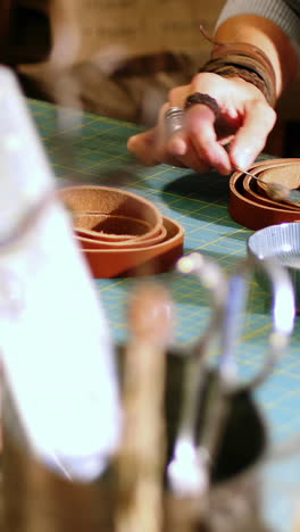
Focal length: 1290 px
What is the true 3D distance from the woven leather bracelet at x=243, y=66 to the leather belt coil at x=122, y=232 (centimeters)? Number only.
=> 25.8
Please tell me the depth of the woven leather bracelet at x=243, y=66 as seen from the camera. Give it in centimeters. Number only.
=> 115.1
